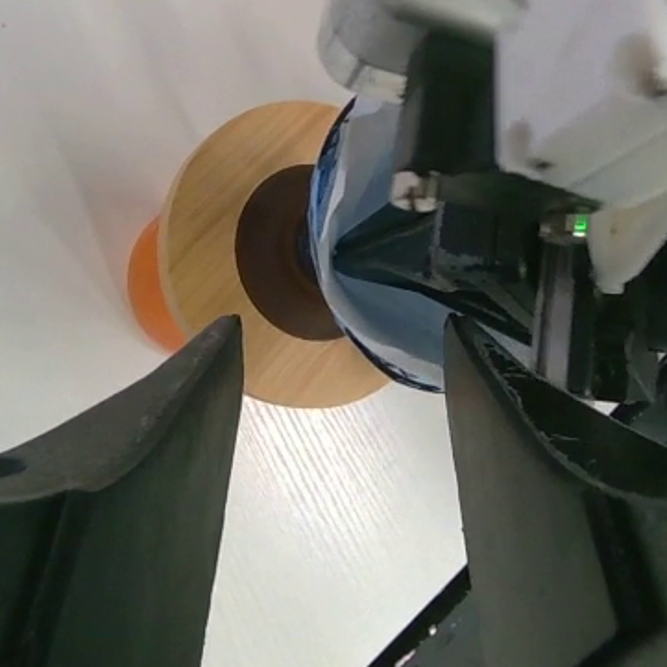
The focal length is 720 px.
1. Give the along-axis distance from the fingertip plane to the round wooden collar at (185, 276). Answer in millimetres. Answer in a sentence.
The axial distance from the jaws to the round wooden collar at (185, 276) is 73 millimetres.
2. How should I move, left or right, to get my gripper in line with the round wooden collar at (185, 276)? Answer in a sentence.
For alignment with the round wooden collar at (185, 276), the direction of travel is left.
